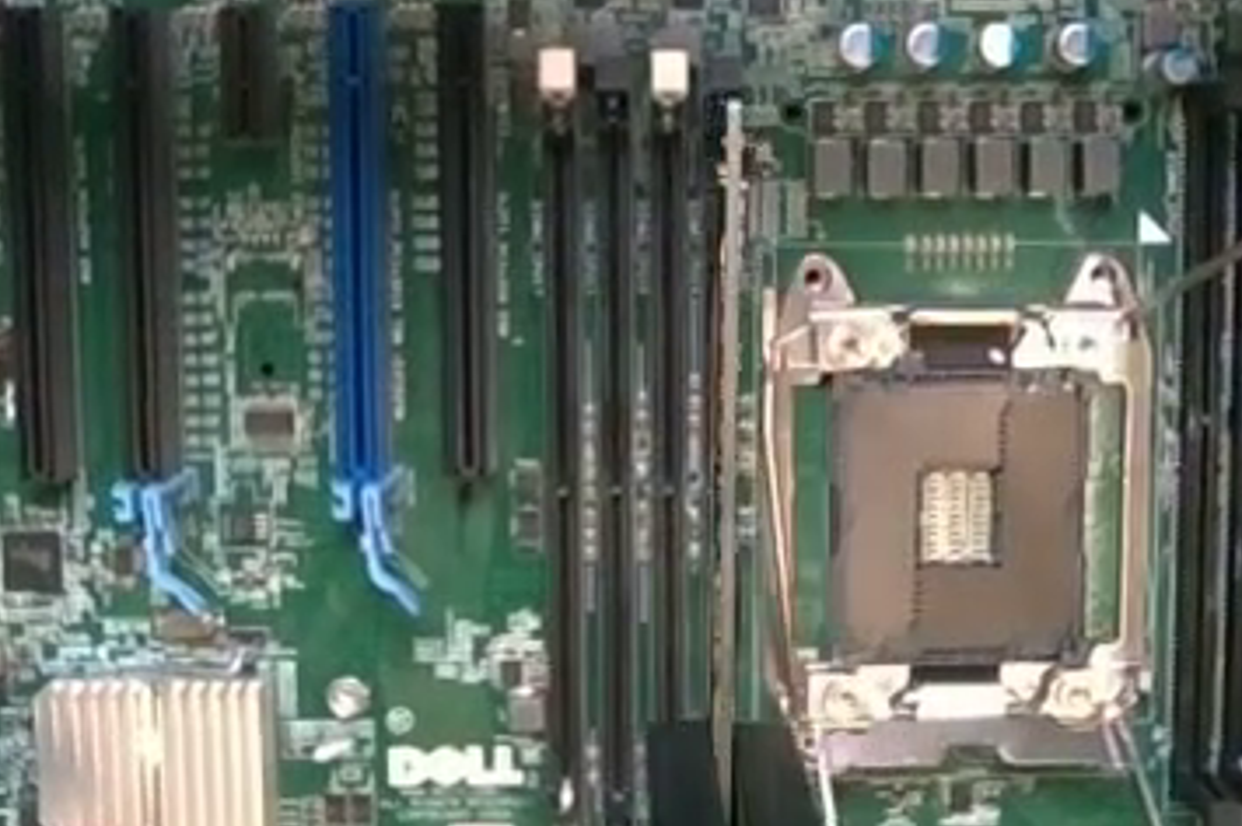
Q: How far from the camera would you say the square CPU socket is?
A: 27.5 cm
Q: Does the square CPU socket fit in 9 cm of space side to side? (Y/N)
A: Y
